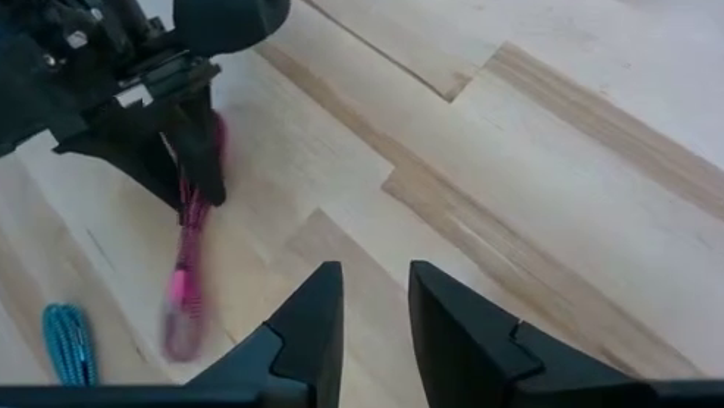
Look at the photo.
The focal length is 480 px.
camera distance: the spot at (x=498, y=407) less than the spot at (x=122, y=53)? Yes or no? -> yes
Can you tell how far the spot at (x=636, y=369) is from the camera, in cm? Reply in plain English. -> 20.8 cm from the camera.
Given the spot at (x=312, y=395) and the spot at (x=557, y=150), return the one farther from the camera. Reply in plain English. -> Looks like the spot at (x=557, y=150).
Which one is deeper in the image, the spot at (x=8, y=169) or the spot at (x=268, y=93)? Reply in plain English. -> Farther: the spot at (x=8, y=169)
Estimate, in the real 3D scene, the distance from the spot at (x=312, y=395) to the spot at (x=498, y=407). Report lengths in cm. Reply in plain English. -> It's about 2.4 cm.
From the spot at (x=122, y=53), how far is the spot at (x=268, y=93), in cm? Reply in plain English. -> Just about 9.3 cm.
